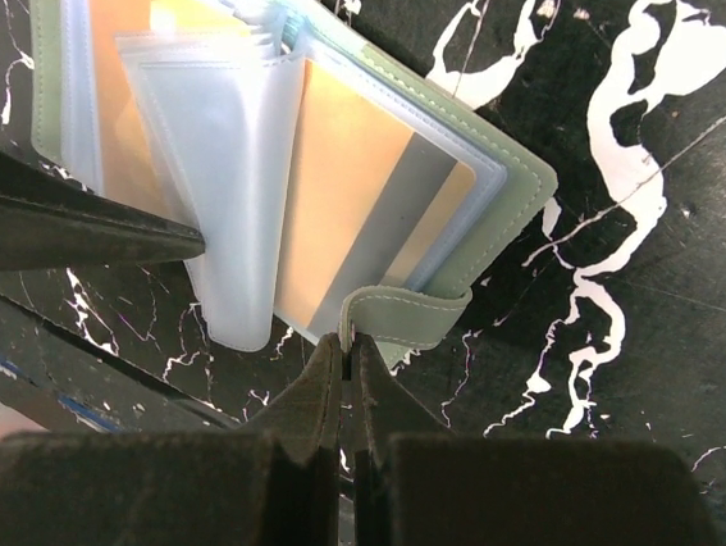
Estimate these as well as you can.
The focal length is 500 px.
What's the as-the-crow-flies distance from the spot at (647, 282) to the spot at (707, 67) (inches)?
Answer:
A straight line from the spot at (647, 282) to the spot at (707, 67) would be 2.0 inches long.
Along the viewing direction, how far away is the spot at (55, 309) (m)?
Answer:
From the lens, the spot at (55, 309) is about 0.268 metres away.
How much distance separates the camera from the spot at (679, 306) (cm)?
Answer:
The z-distance from the camera to the spot at (679, 306) is 12.8 centimetres.
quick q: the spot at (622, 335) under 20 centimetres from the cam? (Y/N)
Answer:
Y
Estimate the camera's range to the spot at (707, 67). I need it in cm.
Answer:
Looking through the camera, the spot at (707, 67) is about 10.2 centimetres away.
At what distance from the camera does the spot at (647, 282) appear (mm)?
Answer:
The z-distance from the camera to the spot at (647, 282) is 129 millimetres.
